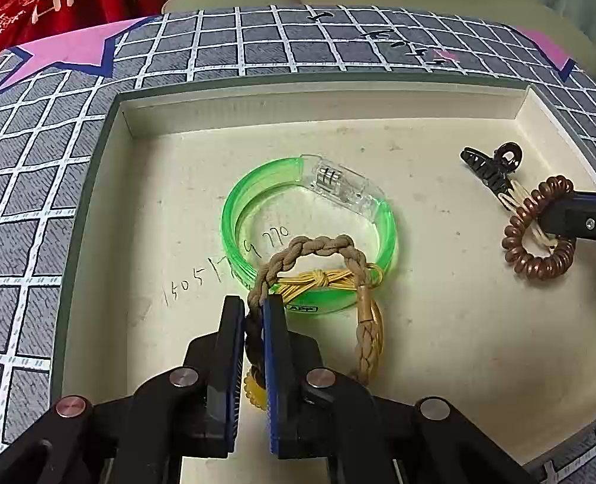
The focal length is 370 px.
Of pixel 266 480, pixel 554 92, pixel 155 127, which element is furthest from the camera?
pixel 554 92

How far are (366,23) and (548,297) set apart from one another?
0.985ft

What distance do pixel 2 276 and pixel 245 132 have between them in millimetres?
161

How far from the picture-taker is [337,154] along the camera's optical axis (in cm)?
19.9

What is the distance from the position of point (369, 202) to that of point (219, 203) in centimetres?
7.2

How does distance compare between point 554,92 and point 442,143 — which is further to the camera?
point 554,92

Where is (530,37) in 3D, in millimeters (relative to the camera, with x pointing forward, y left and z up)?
(370, -332, 267)

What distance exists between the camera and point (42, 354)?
0.417ft

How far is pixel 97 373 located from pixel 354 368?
9.8cm

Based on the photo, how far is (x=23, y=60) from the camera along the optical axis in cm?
27.5

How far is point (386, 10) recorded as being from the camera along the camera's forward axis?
0.34 metres

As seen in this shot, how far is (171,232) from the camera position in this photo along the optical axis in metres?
0.16

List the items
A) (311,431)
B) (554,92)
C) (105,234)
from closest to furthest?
(311,431), (105,234), (554,92)

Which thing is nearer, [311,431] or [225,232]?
[311,431]

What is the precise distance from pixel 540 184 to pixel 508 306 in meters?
0.06

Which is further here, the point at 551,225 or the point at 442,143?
the point at 442,143

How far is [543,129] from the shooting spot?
0.21 metres

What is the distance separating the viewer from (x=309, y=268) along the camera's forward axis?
159mm

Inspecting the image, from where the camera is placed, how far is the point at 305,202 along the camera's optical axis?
0.583 feet

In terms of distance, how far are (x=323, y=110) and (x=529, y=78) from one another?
25.7cm

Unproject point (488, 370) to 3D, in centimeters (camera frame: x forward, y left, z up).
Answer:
(13.6, -8.3, -5.6)

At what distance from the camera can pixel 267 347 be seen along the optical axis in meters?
0.09

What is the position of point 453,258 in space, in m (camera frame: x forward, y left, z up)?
(0.166, -0.075, -0.009)
